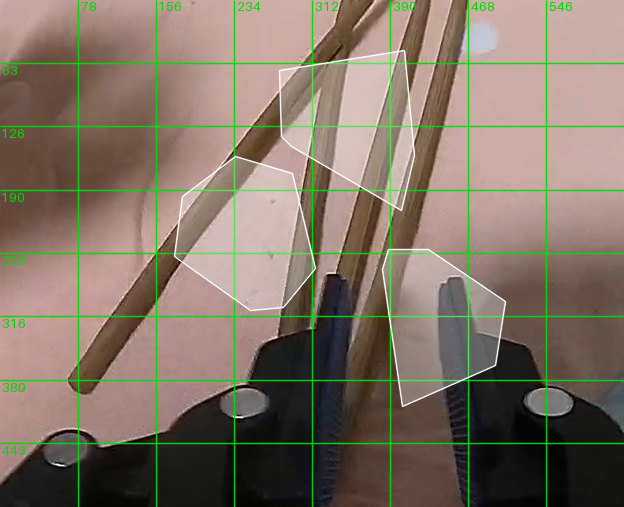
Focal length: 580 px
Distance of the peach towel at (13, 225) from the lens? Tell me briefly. Its depth is about 213 millimeters.
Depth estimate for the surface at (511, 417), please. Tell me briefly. Depth: 80 millimeters.
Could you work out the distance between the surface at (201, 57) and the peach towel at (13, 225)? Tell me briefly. ~112 millimeters
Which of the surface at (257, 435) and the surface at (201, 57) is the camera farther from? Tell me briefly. The surface at (201, 57) is more distant.
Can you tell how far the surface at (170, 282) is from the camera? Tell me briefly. 185 millimeters.
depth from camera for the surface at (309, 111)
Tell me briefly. Roughly 216 millimeters.
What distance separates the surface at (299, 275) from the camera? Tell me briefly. The surface at (299, 275) sits about 175 millimeters away.
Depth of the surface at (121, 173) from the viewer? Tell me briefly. Depth: 217 millimeters.
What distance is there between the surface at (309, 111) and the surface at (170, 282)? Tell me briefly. I'd say 84 millimeters.
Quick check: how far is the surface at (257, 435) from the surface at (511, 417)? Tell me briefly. 36 millimeters
